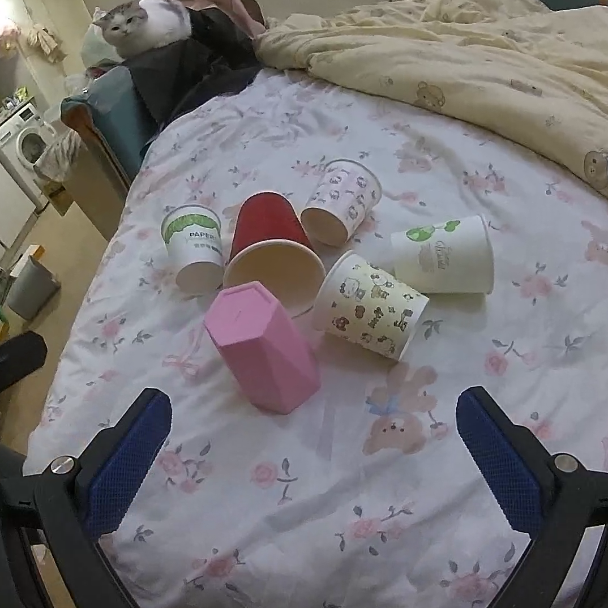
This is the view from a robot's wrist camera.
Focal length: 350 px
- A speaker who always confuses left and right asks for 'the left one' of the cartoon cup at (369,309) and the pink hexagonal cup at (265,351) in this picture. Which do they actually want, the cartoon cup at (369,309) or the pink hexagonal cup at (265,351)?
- the cartoon cup
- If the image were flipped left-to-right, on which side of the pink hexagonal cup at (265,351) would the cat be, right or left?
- right
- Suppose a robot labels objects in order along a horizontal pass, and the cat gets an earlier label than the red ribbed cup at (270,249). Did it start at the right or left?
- left
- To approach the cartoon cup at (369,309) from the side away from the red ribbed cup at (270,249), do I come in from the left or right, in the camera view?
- right
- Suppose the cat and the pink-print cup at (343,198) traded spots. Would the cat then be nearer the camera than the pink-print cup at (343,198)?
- yes
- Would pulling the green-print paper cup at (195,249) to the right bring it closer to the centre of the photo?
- yes
